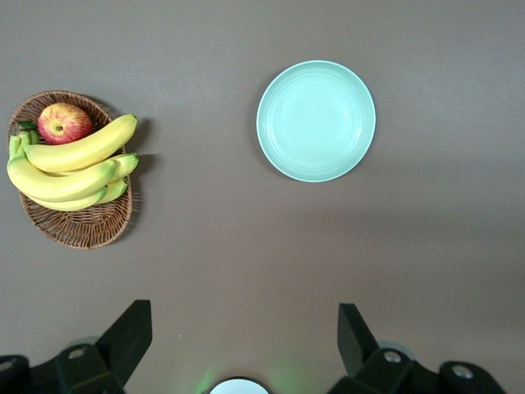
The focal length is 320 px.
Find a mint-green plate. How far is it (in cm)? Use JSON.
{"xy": [316, 114], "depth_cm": 54.5}
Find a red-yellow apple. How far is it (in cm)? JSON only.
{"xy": [64, 123], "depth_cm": 49.4}
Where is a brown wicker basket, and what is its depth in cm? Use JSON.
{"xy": [92, 227], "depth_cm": 59.8}
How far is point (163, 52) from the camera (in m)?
0.530
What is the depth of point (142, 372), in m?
0.692
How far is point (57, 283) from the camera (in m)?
0.641
